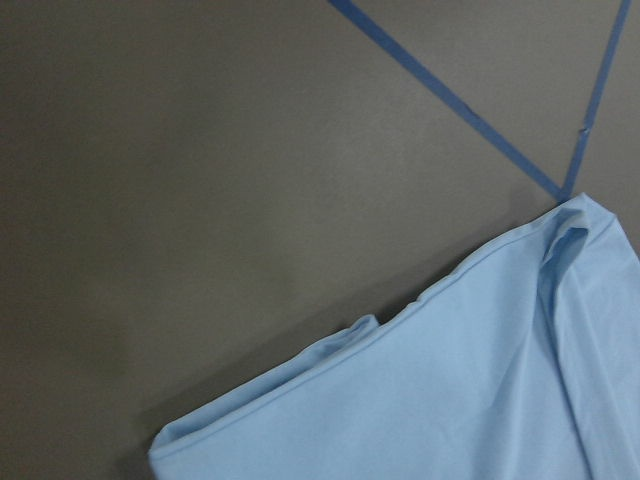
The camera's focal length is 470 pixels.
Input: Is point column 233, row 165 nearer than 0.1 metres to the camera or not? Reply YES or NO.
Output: NO
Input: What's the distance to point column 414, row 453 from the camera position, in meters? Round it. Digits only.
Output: 0.25
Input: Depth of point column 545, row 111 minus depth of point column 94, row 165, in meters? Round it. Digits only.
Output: 0.13
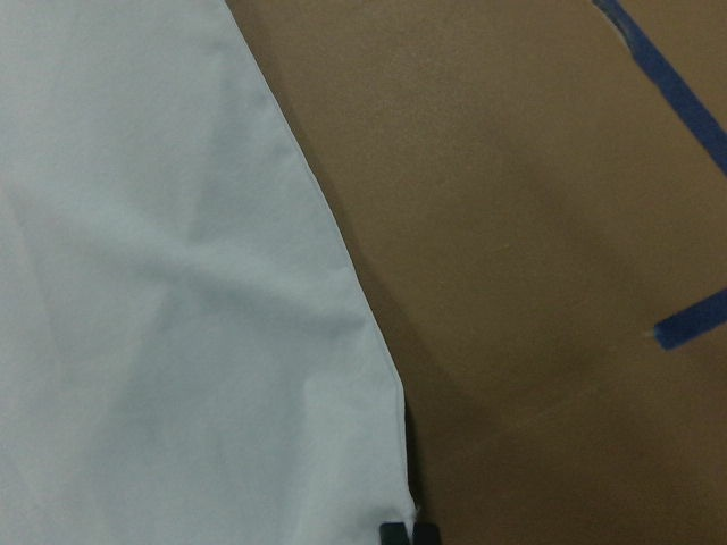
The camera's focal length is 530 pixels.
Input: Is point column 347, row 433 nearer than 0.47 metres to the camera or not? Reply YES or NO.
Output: YES
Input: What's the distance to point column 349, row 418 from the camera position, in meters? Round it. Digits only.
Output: 0.20
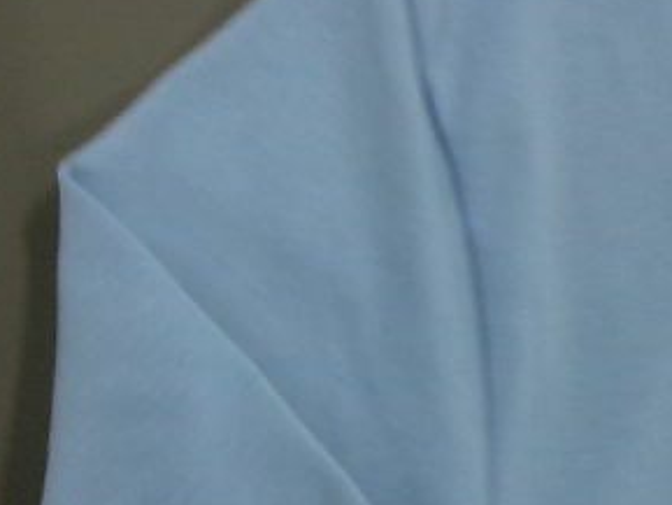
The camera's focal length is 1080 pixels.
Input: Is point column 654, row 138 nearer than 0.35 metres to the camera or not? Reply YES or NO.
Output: YES
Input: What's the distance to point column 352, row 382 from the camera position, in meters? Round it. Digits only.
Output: 0.22
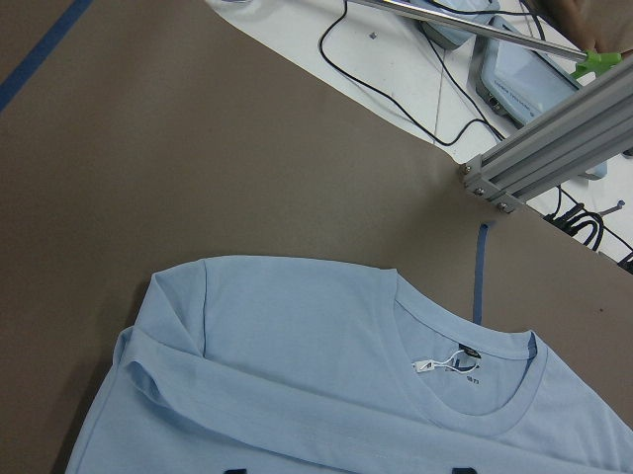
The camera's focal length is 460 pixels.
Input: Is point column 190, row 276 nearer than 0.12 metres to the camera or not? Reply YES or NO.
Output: NO
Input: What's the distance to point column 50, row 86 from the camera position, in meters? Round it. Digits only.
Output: 0.30
